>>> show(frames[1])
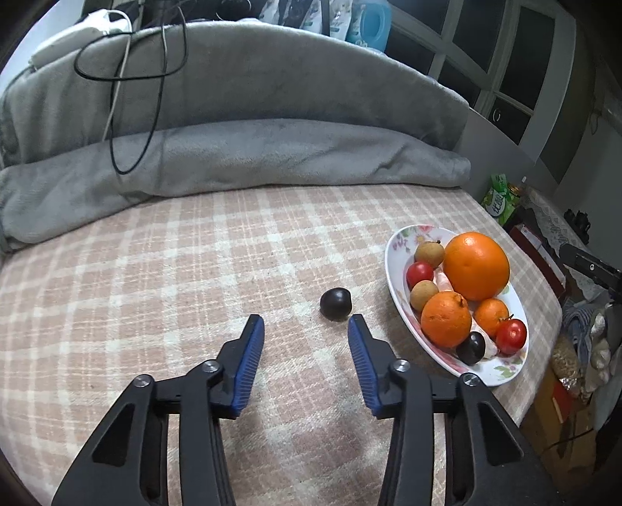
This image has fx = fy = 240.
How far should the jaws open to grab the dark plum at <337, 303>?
0.023m
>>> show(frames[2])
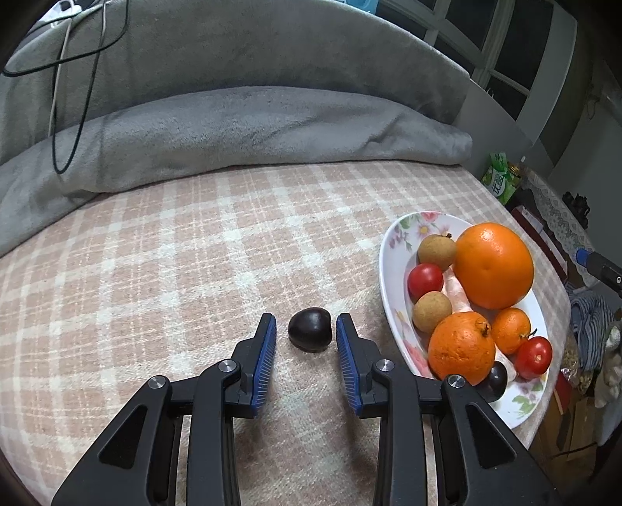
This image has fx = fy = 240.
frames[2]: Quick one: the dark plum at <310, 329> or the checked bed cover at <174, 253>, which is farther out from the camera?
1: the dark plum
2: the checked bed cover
2
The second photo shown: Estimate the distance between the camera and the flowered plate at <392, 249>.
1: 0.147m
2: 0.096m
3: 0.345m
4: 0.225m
1
